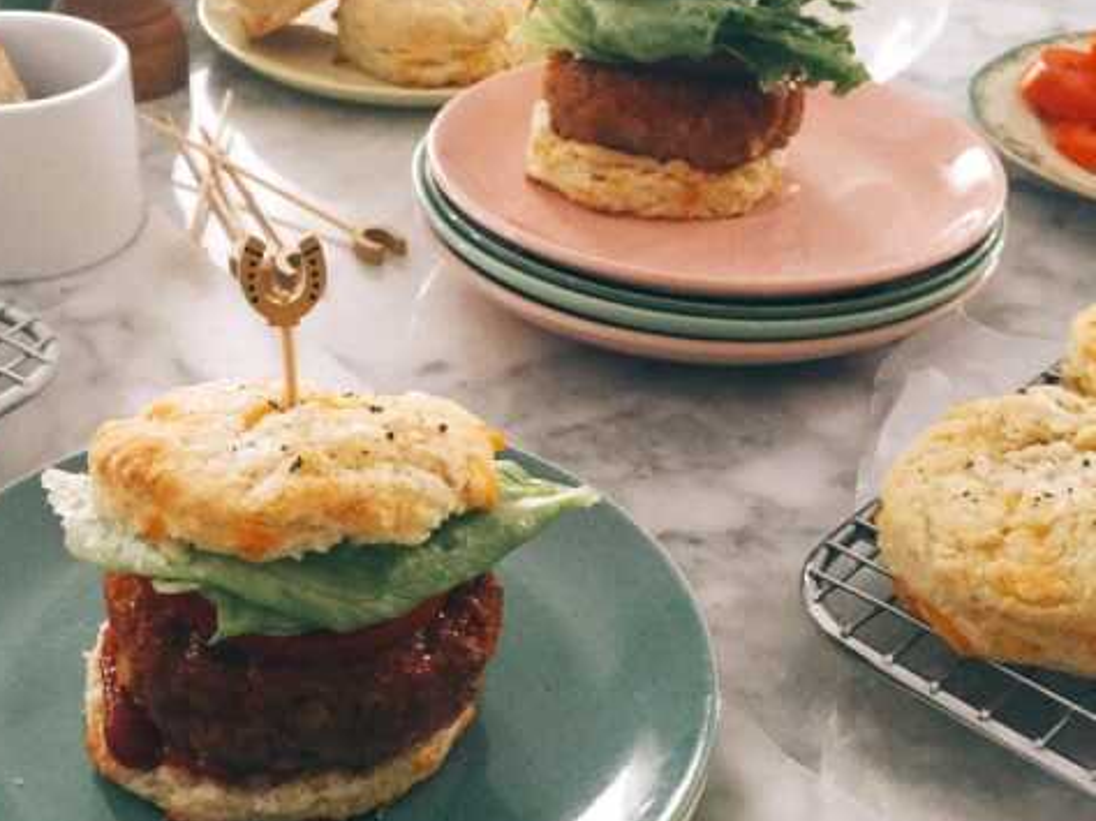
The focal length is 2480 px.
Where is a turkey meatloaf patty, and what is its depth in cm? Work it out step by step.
Location: (285, 685)
Edges: (105, 694), (484, 667)
Size in pixels = √((484 - 105)² + (694 - 667)²) = 380 px
Physical size ≈ 7.5 cm
Distance = focal length × physical size / size in pixels = 2480 × 7.5 / 380 = 48.9 cm
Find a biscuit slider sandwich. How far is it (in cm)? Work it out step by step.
Location: (290, 595)
Edges: (95, 766), (484, 424)
Size in pixels = √((484 - 95)² + (766 - 424)²) = 518 px
Physical size ≈ 10.1 cm
Distance = focal length × physical size / size in pixels = 2480 × 10.1 / 518 = 48.4 cm
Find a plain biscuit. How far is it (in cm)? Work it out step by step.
Location: (290, 470)
Edges: (91, 470), (493, 466)
Size in pixels = √((493 - 91)² + (470 - 466)²) = 402 px
Physical size ≈ 7.8 cm
Distance = focal length × physical size / size in pixels = 2480 × 7.8 / 402 = 48.1 cm
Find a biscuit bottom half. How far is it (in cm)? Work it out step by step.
Location: (276, 799)
Edges: (95, 766), (424, 780)
Size in pixels = √((424 - 95)² + (780 - 766)²) = 329 px
Physical size ≈ 6.5 cm
Distance = focal length × physical size / size in pixels = 2480 × 6.5 / 329 = 49.0 cm
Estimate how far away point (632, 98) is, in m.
0.69
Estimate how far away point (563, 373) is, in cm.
67.8
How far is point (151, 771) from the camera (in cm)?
49.3
